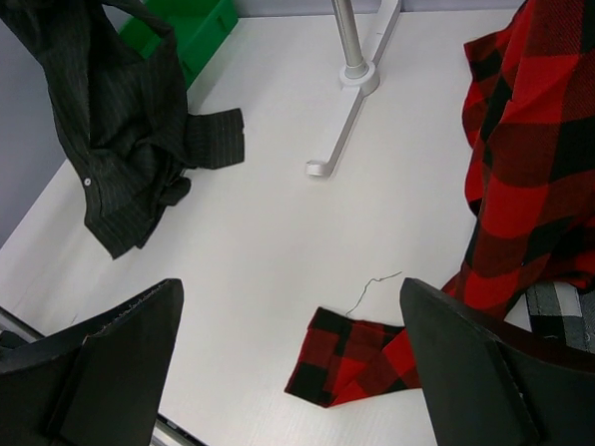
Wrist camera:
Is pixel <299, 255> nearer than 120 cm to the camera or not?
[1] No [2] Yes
[2] Yes

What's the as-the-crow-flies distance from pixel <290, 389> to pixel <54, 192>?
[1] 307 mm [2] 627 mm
[2] 627 mm

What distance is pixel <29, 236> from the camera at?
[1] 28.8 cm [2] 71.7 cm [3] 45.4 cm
[2] 71.7 cm

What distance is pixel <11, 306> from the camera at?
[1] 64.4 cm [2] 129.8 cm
[1] 64.4 cm

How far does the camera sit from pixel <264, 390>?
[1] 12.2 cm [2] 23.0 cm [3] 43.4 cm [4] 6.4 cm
[3] 43.4 cm

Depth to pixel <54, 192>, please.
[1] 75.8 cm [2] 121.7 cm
[1] 75.8 cm

